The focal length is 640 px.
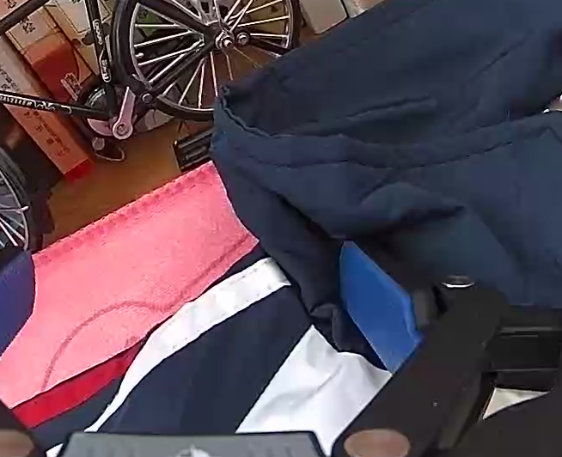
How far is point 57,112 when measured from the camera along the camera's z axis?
8.28 inches

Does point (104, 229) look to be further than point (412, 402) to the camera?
Yes

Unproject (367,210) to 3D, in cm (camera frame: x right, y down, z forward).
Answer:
(1.9, -0.4, 14.1)

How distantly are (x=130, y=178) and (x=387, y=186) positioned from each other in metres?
0.111

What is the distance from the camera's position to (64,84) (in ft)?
0.692

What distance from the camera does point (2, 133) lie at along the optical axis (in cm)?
20.3

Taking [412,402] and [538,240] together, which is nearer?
[412,402]

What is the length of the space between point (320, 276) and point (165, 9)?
0.106m

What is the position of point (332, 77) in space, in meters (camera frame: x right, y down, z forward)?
(0.013, -0.037, 0.154)

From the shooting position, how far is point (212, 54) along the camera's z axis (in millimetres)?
209

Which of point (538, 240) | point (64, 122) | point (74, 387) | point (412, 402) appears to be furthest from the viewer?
point (64, 122)

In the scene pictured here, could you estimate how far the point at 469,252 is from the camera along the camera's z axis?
0.458 ft

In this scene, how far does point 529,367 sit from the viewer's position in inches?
3.65

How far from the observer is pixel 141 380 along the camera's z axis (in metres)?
0.151

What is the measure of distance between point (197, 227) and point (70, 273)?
47 millimetres

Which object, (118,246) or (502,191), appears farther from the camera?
(118,246)

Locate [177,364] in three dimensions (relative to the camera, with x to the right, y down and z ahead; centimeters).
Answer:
(-2.4, 3.4, 15.2)

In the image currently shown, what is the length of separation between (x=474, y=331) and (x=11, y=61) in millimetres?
173

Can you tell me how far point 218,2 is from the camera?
0.662 ft

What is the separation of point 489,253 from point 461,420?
7.1 centimetres

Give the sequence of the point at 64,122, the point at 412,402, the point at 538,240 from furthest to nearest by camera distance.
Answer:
the point at 64,122, the point at 538,240, the point at 412,402

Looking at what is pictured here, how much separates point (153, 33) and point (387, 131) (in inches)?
3.62

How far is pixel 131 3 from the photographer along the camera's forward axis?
19.1cm
